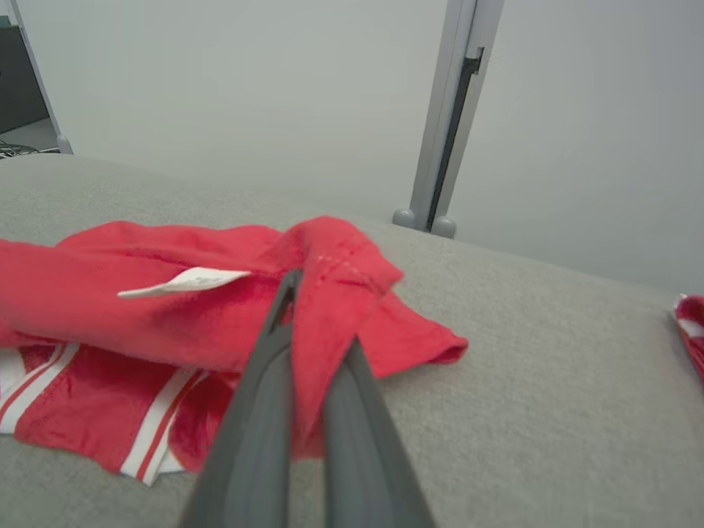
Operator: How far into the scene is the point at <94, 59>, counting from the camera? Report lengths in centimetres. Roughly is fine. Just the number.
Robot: 71
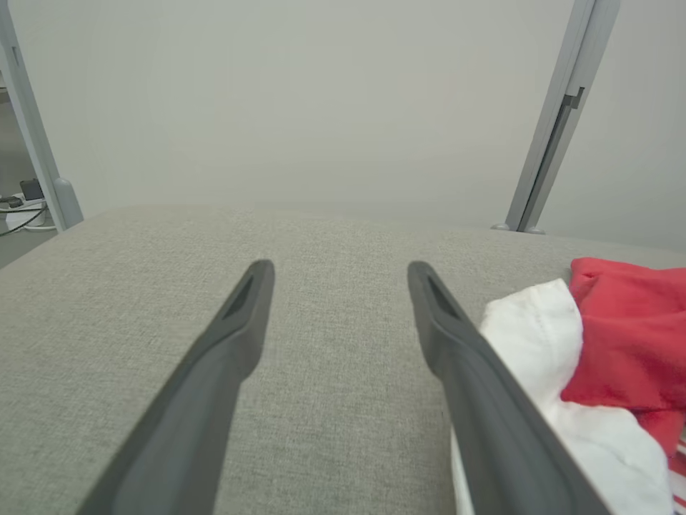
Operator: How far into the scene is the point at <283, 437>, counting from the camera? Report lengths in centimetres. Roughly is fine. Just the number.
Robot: 18
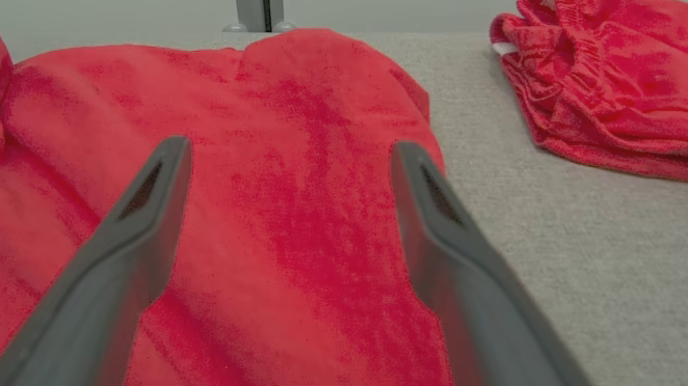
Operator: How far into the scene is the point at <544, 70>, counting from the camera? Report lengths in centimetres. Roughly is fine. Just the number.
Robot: 27
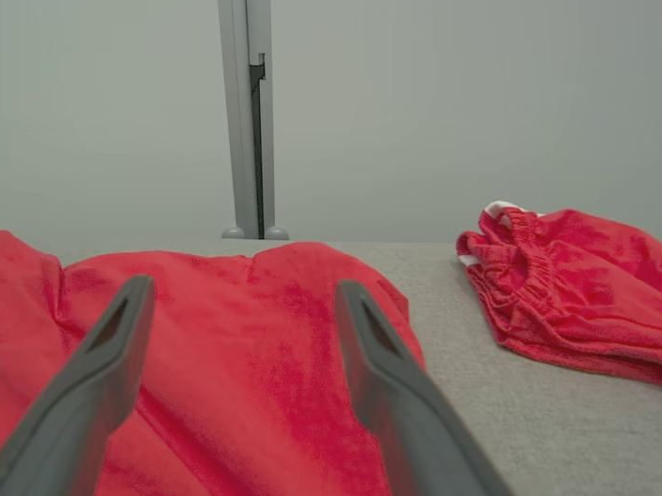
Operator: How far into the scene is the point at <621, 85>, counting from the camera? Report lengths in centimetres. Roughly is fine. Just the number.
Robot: 63
